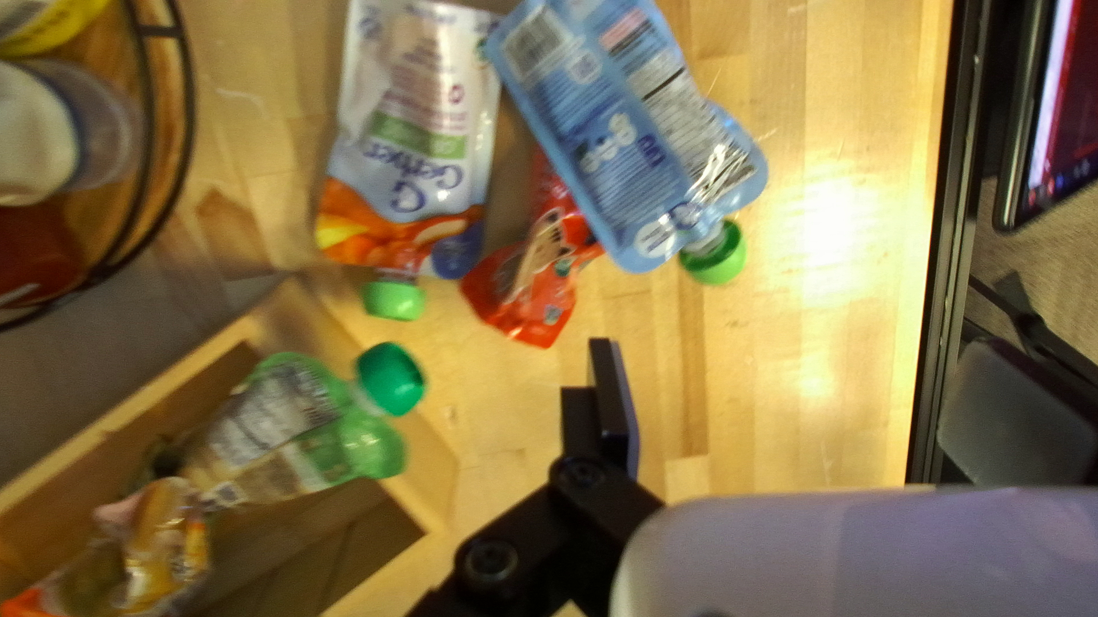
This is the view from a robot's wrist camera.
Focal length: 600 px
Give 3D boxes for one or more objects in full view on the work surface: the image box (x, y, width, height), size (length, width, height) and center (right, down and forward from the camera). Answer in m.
- red food pouch: [461, 149, 143, 199]; [0.075, 0.052, 0.049]; [-0.003, -0.028, 0.293] m

